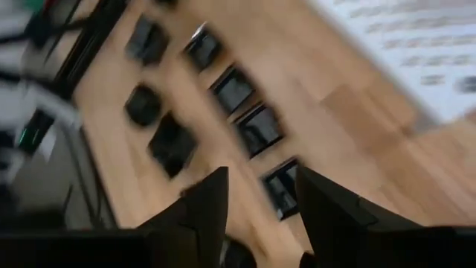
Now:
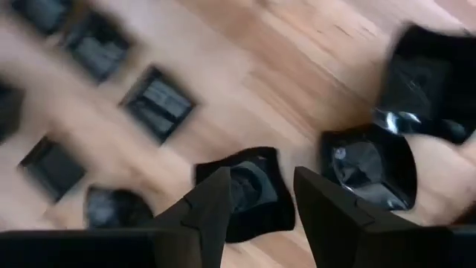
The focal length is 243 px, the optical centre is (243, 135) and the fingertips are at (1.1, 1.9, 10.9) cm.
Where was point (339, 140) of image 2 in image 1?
out of view
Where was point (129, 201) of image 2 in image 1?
[245, 255]
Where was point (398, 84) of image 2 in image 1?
out of view
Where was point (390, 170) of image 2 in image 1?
out of view
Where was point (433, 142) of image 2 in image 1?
out of view
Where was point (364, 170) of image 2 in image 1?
out of view
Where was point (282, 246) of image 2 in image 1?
out of view
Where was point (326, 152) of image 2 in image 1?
out of view
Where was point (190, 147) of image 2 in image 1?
[304, 232]
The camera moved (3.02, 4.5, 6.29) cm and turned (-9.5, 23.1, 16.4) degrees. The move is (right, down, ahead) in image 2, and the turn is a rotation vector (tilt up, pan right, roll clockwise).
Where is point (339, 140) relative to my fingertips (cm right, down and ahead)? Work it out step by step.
Match in image 1: out of view, so can't triangulate
Depth ≈ 21.9 cm
Right of the camera = (x − centre x) × depth ÷ focal length = (339 − 243) × 21.9 ÷ 243 = 8.7 cm
Down from the camera = (y − centre y) × depth ÷ focal length = (140 − 135) × 21.9 ÷ 243 = 0.5 cm
From the fingertips = (right, down, depth) − fingertips = (8.7, 0.5, 21.9) − (1.1, 1.9, 10.9) = (7.6, -1.4, 11.0) cm
Between the fingers? no
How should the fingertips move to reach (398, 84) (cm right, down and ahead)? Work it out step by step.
Match in image 1: out of view, so can't triangulate
Depth ≈ 22.0 cm
Right of the camera ≈ 14.2 cm
Down from the camera ≈ -4.6 cm
From the fingertips = (right, down, depth) − fingertips = (14.2, -4.6, 22.0) − (1.1, 1.9, 10.9) = (13.1, -6.5, 11.1) cm
Between the fingers? no
